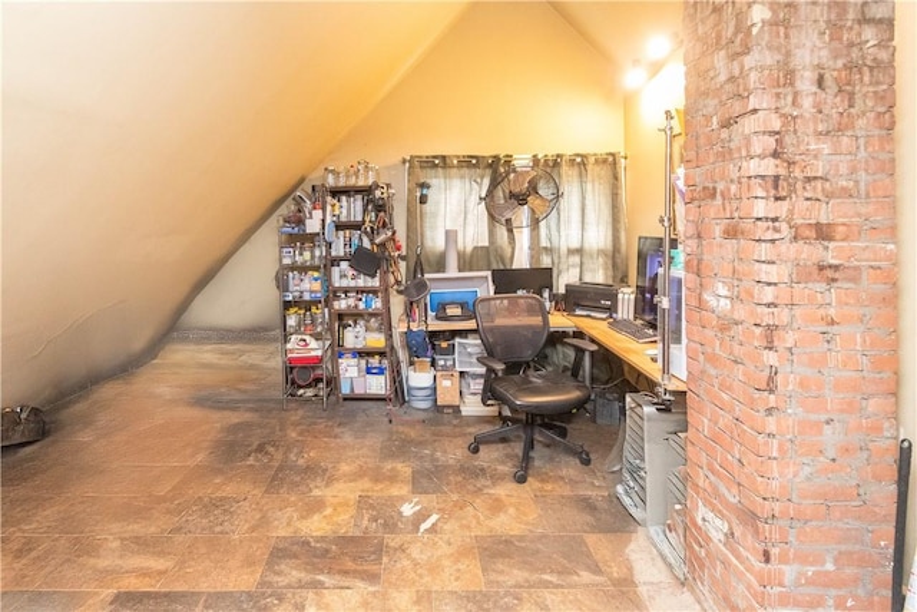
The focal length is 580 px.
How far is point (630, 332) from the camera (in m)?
3.693
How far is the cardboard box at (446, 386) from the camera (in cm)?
453.9
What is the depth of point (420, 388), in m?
4.660
